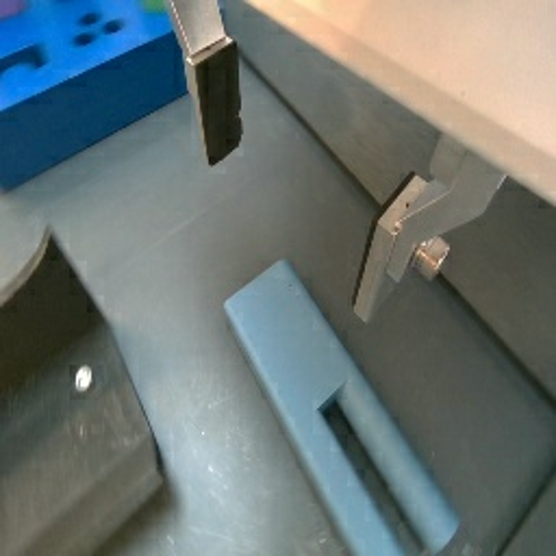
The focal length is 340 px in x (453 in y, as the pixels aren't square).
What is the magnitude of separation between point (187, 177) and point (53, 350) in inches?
5.69

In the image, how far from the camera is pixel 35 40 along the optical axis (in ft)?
0.963

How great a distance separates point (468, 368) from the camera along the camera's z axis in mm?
220

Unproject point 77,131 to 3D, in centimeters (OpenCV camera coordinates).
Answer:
(-17.1, -9.7, 29.5)

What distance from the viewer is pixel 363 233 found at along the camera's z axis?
266 mm

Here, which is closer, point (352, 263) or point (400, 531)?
point (400, 531)

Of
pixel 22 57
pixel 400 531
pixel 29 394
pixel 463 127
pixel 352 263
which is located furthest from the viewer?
pixel 22 57

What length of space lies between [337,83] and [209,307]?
181 mm

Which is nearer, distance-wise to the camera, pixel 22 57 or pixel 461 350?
pixel 461 350

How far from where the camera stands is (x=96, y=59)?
281 millimetres

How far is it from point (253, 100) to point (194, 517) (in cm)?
27.8

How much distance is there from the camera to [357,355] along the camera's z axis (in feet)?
0.735

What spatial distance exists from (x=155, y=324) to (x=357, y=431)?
0.141 meters

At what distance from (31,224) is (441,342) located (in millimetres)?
318

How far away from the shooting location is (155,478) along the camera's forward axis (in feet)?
0.520

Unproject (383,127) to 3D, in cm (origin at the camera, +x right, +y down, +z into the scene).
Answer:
(8.8, -8.9, 26.6)

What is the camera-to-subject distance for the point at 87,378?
0.204 m

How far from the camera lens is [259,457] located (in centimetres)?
19.7

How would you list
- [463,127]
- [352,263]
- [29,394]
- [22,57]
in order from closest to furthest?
[463,127] → [29,394] → [352,263] → [22,57]

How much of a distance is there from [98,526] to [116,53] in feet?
0.883

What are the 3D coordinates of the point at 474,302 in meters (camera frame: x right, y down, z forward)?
(0.138, 0.013, 0.229)

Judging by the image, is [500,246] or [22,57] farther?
[22,57]

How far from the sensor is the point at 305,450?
7.10 inches
